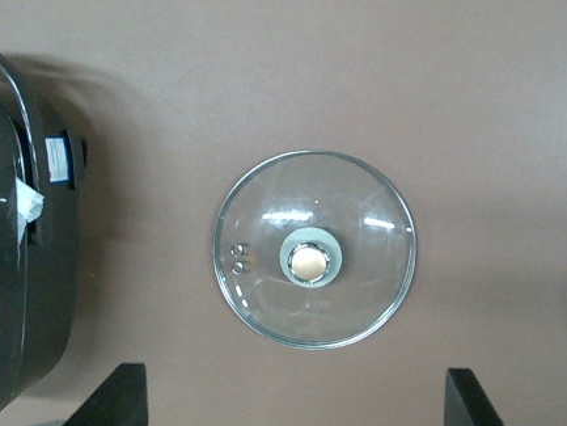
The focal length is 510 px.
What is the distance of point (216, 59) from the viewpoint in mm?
589

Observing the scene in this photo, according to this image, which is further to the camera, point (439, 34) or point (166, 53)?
point (166, 53)

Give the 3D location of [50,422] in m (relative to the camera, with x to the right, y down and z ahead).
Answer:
(-0.292, 0.264, 0.669)

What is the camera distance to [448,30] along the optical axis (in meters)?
0.56

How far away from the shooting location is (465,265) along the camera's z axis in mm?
586

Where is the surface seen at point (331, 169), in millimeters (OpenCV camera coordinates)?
(57, -51, 589)

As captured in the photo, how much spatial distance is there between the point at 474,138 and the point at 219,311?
0.37 meters

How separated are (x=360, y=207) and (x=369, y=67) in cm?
16.1

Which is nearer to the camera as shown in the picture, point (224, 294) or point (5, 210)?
point (5, 210)

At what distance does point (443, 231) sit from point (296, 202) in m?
0.18

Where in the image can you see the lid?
(359, 264)

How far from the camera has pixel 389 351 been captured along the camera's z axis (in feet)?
2.00

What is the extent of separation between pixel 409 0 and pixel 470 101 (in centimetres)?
13.3

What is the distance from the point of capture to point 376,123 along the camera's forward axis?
22.72 inches

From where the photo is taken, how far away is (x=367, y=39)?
566mm

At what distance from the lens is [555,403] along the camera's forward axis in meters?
0.59

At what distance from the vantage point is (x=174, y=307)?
633 mm

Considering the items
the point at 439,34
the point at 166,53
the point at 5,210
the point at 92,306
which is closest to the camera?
the point at 5,210
